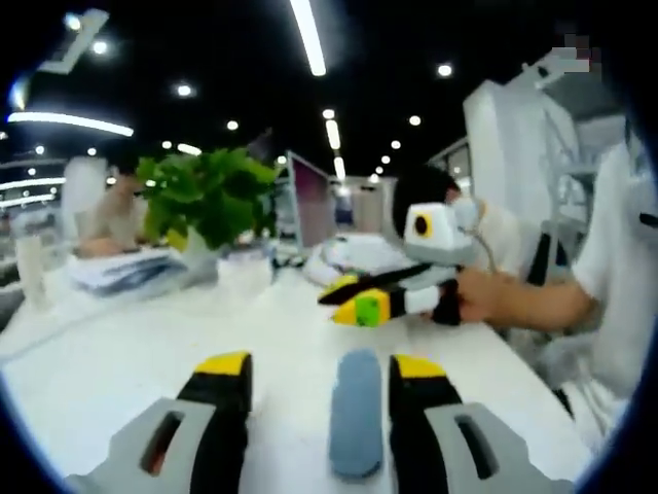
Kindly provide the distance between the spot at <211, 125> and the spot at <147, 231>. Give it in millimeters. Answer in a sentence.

From the spot at <211, 125> to the spot at <147, 231> it is 4480 millimeters.

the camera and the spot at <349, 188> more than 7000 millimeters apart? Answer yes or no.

No

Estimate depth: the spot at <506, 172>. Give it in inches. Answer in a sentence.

From the viewpoint of this photo, the spot at <506, 172> is 64.3 inches away.

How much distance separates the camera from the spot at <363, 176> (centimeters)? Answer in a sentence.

Along the camera's viewing axis, the spot at <363, 176> is 558.9 centimeters out.

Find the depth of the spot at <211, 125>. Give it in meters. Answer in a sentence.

The distance between the lens and the spot at <211, 125> is 3.394 meters.

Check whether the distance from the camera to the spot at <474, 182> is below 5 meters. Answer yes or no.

Yes

